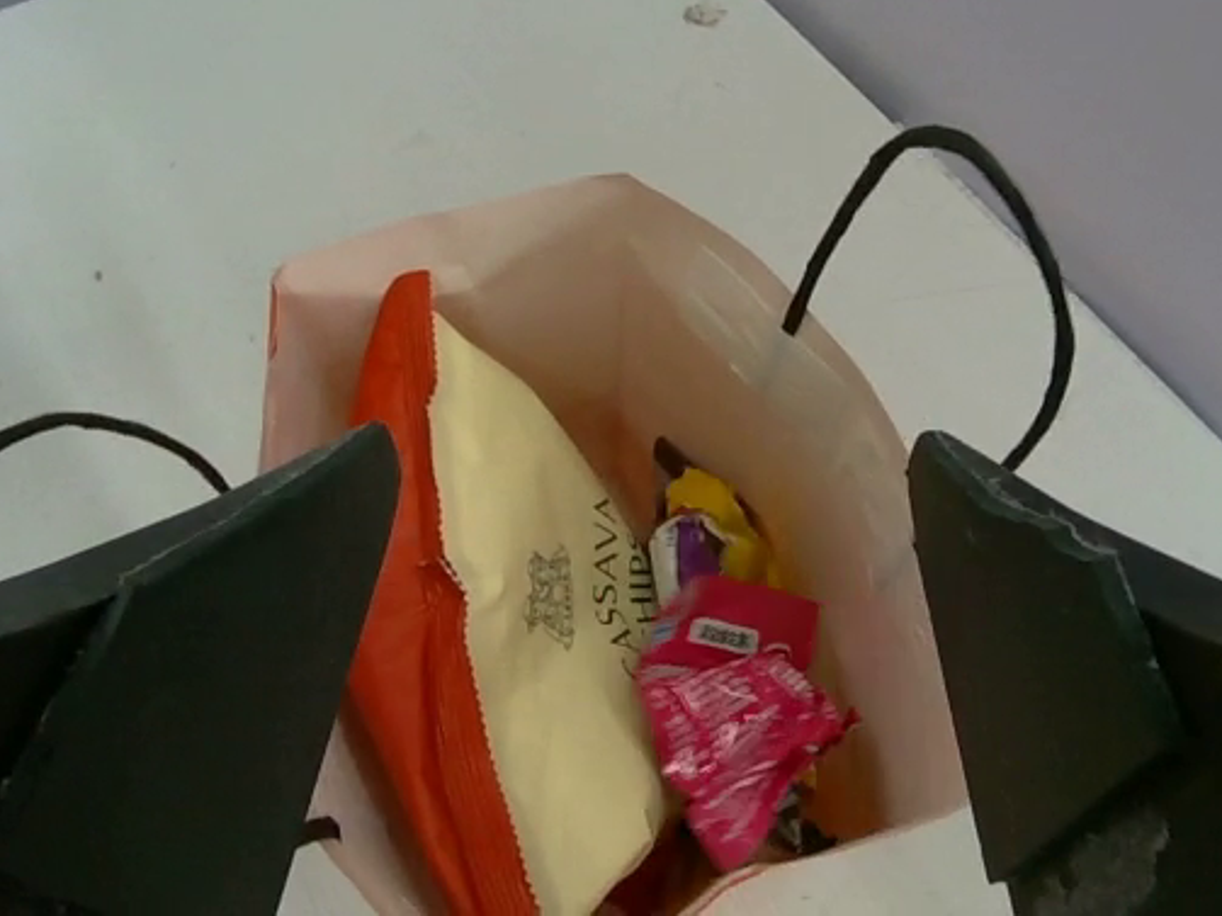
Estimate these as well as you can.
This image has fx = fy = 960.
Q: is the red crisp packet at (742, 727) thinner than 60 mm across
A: Yes
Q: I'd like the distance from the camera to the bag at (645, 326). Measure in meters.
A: 0.337 m
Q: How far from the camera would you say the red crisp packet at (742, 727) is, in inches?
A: 10.8 in
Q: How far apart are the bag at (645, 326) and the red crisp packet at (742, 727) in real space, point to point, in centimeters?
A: 13.6 cm
